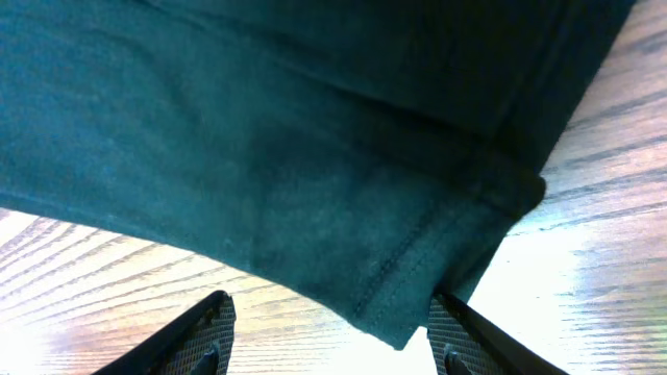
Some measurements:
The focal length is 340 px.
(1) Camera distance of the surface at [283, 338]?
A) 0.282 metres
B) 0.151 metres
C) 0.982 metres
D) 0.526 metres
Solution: B
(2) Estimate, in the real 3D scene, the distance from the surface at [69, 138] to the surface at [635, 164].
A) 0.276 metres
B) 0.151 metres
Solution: B
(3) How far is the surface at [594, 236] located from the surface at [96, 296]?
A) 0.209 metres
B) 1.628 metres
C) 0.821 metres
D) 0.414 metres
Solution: A
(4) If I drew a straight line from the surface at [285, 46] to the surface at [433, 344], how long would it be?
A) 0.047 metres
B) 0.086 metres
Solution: B
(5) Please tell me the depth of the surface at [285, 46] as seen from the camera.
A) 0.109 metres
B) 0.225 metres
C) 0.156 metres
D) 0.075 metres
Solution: D
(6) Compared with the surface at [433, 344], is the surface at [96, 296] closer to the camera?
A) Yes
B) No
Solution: B
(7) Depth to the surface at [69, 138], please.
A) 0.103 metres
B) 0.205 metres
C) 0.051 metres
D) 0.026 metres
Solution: A
